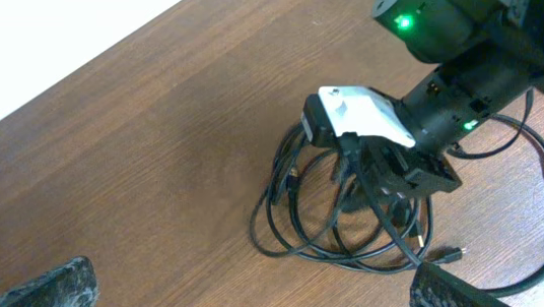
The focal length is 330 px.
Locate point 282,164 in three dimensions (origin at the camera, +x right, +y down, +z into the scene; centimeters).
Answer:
(1.3, 1.4, 43.0)

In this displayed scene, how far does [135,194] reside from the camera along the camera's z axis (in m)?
0.450

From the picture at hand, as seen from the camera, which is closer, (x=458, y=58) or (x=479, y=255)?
(x=458, y=58)

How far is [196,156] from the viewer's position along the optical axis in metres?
0.460

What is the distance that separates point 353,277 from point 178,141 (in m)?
0.294

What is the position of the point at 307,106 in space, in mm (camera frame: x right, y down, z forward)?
(27, -37, 263)

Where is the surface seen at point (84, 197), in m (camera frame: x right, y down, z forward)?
(-0.268, 0.063, 0.458)

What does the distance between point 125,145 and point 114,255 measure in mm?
157

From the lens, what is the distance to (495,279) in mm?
364

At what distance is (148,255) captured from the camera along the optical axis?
417 mm

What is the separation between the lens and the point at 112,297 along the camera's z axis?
403 mm

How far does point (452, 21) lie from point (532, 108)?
1.013ft

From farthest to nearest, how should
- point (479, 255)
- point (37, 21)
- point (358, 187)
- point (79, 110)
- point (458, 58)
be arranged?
point (79, 110) > point (37, 21) > point (479, 255) > point (358, 187) > point (458, 58)

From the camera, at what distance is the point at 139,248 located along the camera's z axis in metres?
0.422

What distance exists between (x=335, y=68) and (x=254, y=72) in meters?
0.119

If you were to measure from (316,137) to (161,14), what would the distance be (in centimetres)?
44.5

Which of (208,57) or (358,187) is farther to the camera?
(208,57)

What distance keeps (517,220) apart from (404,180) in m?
0.219

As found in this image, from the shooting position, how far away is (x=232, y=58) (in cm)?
51.2

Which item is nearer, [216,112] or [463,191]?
[463,191]

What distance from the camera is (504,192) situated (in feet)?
1.297

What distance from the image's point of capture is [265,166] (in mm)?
442

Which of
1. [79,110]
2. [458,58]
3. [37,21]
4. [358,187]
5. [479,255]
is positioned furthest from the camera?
[79,110]
